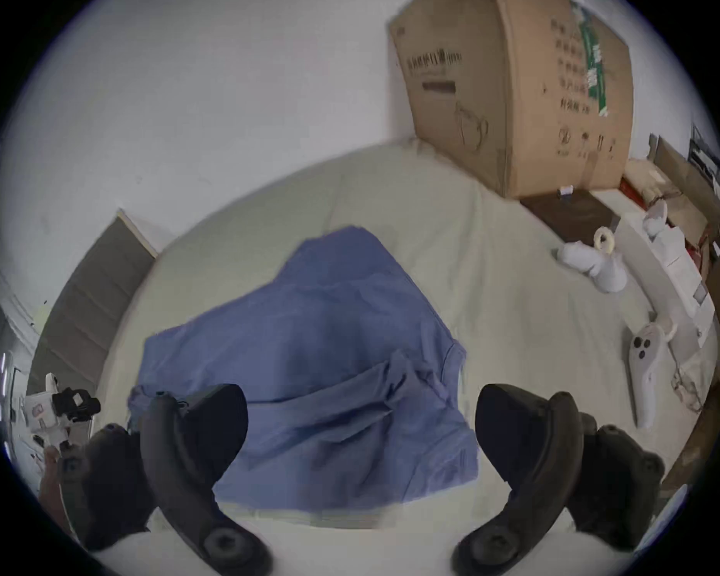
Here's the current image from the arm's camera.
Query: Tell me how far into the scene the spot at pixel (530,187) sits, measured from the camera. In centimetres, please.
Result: 33.8 centimetres
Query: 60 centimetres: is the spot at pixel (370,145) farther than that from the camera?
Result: yes
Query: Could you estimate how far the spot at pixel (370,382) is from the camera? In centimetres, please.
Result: 22.2 centimetres
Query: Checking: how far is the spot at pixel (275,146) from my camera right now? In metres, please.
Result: 0.722 metres
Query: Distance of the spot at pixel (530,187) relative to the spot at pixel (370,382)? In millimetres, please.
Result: 482 millimetres
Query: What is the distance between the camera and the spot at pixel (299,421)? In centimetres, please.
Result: 21.3 centimetres
